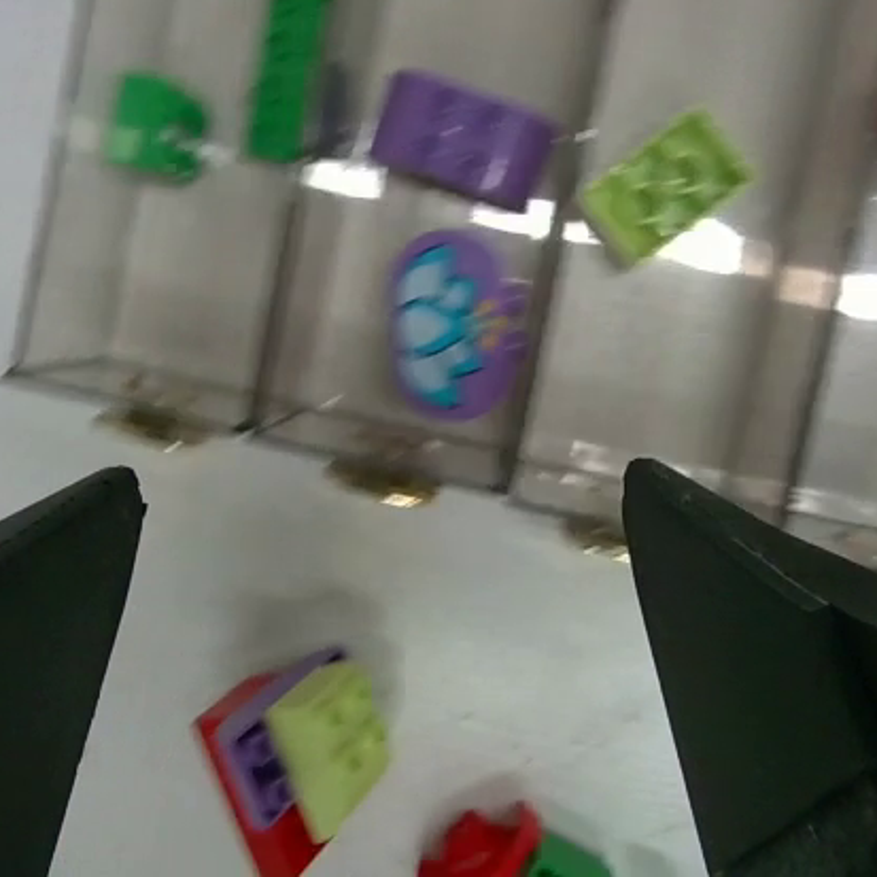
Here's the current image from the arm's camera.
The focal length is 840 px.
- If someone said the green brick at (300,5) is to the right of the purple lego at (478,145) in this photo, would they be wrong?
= yes
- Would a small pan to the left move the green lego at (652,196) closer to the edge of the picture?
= yes
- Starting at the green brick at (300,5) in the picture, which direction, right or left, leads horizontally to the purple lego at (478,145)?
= right
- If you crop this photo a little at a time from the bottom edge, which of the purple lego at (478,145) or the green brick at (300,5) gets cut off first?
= the purple lego
